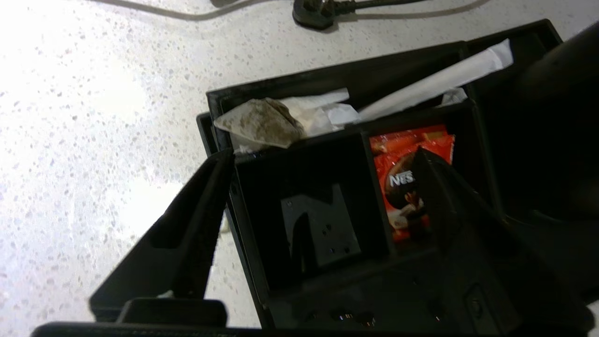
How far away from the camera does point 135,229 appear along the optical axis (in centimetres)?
21.5

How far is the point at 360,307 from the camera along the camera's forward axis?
200 millimetres

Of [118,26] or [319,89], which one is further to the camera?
[118,26]

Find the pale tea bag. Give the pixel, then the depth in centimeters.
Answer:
[262,124], 14.5 centimeters

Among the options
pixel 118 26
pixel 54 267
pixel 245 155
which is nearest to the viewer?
pixel 245 155

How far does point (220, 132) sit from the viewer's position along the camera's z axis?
0.152 meters

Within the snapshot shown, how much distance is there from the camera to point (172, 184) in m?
0.224

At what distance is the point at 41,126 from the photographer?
225 mm

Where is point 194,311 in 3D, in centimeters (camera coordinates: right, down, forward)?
(-2.2, 2.9, 6.1)

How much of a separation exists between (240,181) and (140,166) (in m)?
0.111

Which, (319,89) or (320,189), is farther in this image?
(320,189)

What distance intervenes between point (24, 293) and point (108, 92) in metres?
0.151

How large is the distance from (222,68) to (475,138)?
0.634ft

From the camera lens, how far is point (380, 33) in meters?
0.287

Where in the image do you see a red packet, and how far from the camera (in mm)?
(402, 163), 196 mm

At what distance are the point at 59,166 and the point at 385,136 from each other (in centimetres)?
23.4

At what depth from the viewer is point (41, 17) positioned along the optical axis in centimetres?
24.4

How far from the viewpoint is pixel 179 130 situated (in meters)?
0.233

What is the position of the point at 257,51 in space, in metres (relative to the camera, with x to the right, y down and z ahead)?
(-0.037, -0.101, 0.255)
